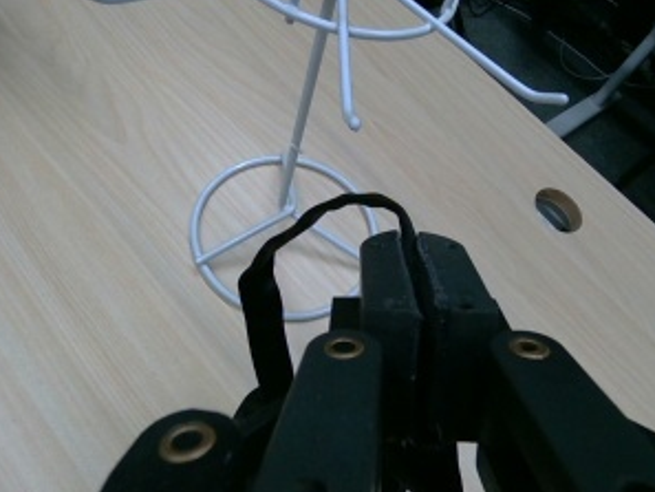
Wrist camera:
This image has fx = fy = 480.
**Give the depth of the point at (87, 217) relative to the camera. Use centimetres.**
33

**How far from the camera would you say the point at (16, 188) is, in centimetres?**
33

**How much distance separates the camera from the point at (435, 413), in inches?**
3

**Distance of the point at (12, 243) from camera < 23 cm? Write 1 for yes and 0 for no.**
0

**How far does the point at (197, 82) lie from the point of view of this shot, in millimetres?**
410

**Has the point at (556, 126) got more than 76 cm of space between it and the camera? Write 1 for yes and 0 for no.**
1

